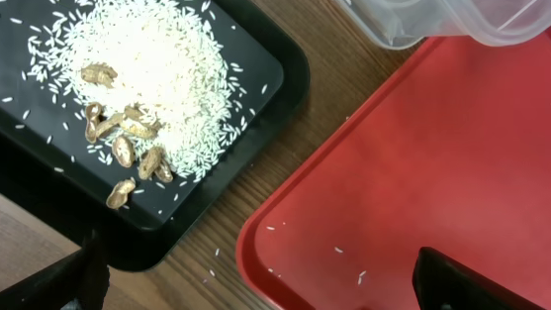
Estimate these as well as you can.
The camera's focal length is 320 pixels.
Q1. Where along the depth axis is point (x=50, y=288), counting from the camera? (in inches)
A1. around 2.7 inches

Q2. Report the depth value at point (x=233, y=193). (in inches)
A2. around 9.7 inches

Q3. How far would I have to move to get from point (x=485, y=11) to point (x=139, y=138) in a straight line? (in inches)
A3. around 8.2 inches

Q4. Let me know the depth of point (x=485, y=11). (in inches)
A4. around 5.2 inches

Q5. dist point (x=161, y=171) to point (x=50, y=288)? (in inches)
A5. around 6.5 inches

